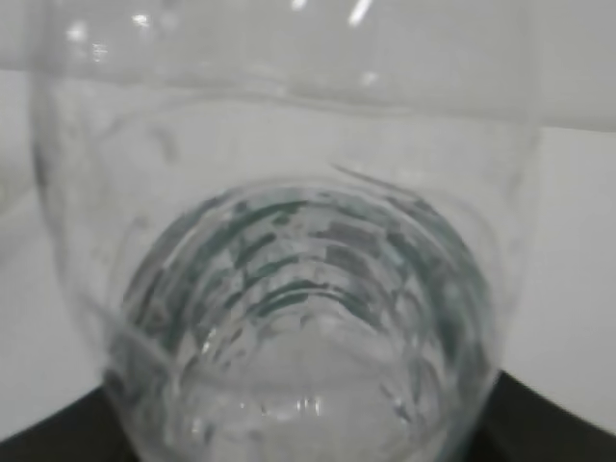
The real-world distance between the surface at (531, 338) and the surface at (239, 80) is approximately 29.2 cm.
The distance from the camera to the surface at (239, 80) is 39.5 cm.
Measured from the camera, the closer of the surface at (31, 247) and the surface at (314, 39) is the surface at (31, 247).
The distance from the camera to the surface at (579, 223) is 29.0 cm.
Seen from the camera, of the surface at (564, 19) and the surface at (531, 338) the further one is the surface at (564, 19).
